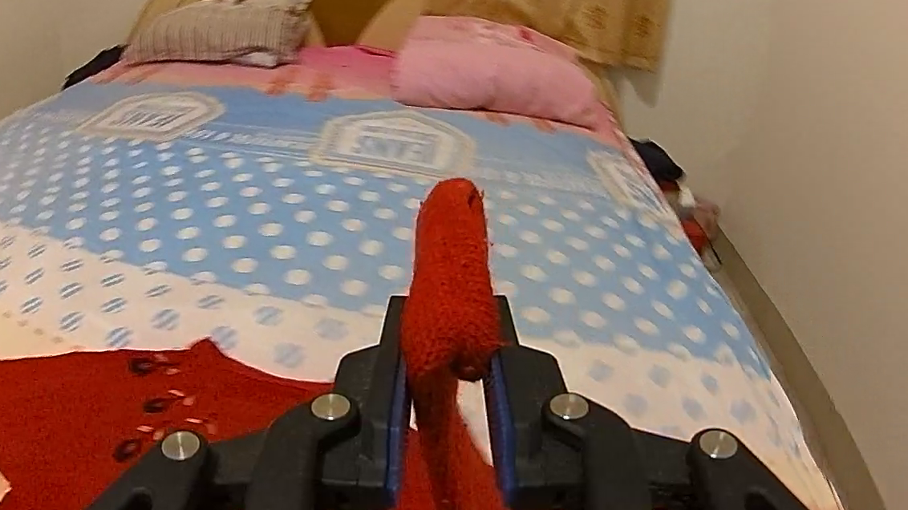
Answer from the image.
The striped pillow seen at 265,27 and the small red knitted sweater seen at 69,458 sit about 1.45 metres from each other.
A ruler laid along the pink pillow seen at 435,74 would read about 0.53 metres.
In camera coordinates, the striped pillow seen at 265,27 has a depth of 1.50 metres.
